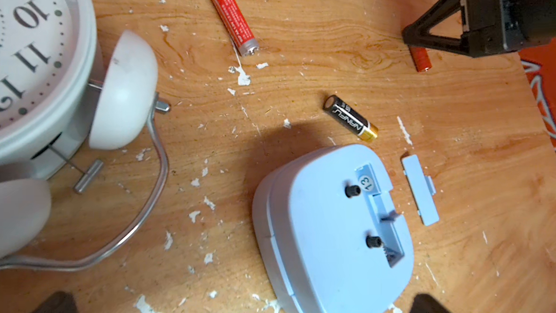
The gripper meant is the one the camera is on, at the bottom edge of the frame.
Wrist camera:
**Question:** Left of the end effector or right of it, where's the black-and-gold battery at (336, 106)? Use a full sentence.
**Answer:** For alignment with the black-and-gold battery at (336, 106), the direction of travel is right.

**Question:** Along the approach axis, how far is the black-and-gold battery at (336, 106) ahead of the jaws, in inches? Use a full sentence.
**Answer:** For the fingertips to be even with the black-and-gold battery at (336, 106), the arm must advance 6.3 in.

